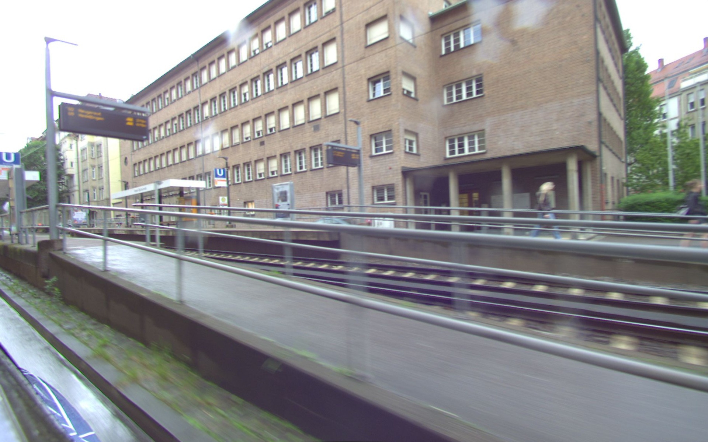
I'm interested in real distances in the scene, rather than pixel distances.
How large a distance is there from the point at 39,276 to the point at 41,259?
1.01 metres

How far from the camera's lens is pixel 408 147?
23301 millimetres

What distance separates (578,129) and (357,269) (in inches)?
619

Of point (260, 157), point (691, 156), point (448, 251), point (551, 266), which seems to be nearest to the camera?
point (551, 266)

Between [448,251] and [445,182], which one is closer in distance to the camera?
[448,251]

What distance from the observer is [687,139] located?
22388mm

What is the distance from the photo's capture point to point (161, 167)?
4327 centimetres

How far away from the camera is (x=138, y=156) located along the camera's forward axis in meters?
47.5

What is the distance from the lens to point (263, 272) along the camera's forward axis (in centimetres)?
1069

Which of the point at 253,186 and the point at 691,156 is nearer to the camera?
the point at 691,156

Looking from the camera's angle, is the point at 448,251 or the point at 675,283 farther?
the point at 448,251

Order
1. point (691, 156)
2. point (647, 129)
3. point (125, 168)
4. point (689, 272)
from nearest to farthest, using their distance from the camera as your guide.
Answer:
point (689, 272) → point (691, 156) → point (647, 129) → point (125, 168)

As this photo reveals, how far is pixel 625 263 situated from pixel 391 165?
14.8m

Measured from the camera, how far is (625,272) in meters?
7.91

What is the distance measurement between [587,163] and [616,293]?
14.4 meters

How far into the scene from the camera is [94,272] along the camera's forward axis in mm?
5285

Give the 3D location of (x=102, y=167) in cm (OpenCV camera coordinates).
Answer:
(-3826, -786, 5719)

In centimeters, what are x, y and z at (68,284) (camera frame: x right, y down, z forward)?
(-466, 104, 612)

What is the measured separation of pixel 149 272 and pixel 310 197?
21109 mm

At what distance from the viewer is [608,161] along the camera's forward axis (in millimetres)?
22098

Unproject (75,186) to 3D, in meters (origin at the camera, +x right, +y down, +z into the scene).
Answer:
(-50.41, -5.95, 67.84)

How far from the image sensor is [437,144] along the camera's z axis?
2482 cm

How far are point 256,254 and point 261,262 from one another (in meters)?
3.02
